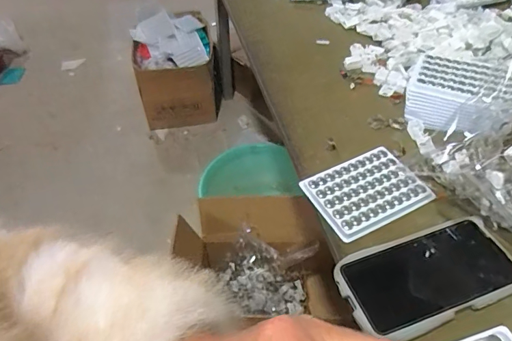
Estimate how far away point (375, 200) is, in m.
0.48
